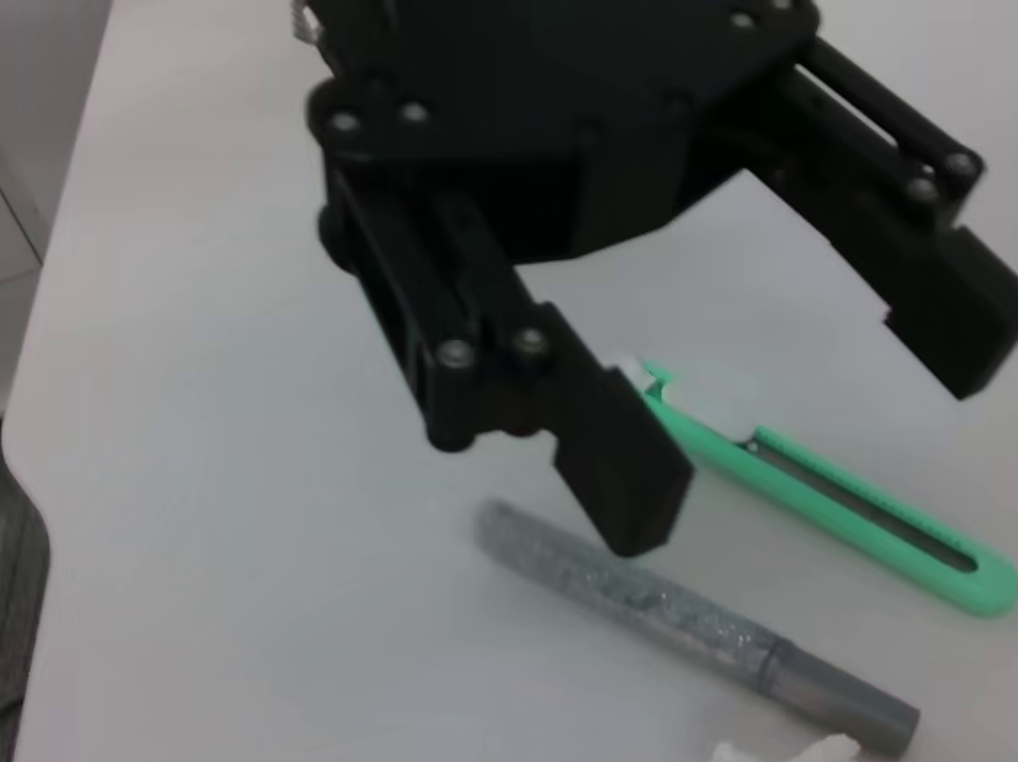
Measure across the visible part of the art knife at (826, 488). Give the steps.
Physical size ≈ 1.6 cm
Edges: (808, 522), (838, 467)
Size in the image = √((838 − 808)² + (522 − 467)²) = 63 px
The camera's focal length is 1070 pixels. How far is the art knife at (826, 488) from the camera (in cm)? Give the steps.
Distance = focal length × physical size / size in the image = 1070 × 1.6 / 63 = 27.2 cm
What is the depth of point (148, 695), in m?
0.27
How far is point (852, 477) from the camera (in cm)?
27.9
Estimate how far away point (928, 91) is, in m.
0.41
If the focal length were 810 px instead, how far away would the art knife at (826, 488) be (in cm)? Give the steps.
Distance = focal length × physical size / size in the image = 810 × 1.6 / 63 = 20.6 cm
